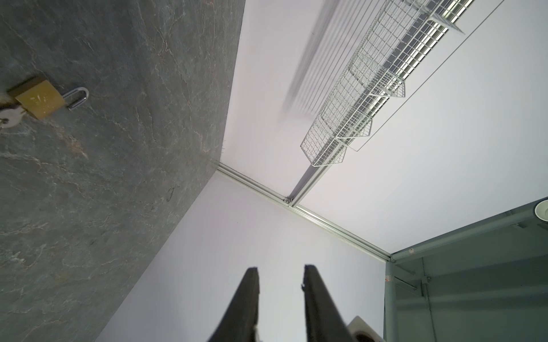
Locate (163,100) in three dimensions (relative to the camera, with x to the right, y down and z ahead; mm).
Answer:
(-187, -104, 314)

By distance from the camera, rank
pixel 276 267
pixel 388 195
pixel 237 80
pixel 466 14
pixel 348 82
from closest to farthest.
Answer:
pixel 466 14 → pixel 348 82 → pixel 237 80 → pixel 388 195 → pixel 276 267

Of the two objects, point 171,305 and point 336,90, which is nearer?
point 336,90

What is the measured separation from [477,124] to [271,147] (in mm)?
586

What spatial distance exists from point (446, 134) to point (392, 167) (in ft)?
0.535

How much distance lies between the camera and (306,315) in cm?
8.2

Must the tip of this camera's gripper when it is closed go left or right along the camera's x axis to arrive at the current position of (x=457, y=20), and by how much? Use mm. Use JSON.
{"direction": "right", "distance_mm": 326}

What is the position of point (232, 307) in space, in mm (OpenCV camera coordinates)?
(-16, 45, 67)

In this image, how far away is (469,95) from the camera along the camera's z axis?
43.1 cm

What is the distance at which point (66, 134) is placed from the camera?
0.648 feet

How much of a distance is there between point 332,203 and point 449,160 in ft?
1.387

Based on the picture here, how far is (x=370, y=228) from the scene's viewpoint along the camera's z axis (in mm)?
883

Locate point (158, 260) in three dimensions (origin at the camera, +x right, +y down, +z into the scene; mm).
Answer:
(-402, 291, 650)

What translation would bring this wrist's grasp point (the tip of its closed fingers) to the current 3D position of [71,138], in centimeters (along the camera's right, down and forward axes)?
(-21.9, -8.1, 11.0)

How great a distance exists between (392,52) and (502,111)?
0.279 metres

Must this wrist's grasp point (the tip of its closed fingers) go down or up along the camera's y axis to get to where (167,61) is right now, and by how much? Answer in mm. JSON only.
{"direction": "up", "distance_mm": 199}

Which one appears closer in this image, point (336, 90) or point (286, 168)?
point (336, 90)

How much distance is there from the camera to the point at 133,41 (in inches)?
8.70

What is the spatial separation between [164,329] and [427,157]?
3.000 ft

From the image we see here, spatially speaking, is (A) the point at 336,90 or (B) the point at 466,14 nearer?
(B) the point at 466,14

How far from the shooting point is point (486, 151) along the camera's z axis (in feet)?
1.651

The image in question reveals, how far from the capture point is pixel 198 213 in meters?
0.778

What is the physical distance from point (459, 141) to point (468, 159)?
70 mm

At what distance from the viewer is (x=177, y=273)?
25.69 inches

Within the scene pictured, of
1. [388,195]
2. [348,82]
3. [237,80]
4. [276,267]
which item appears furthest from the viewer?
[276,267]

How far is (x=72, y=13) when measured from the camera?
0.526 feet

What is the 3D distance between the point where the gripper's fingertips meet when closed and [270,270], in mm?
756
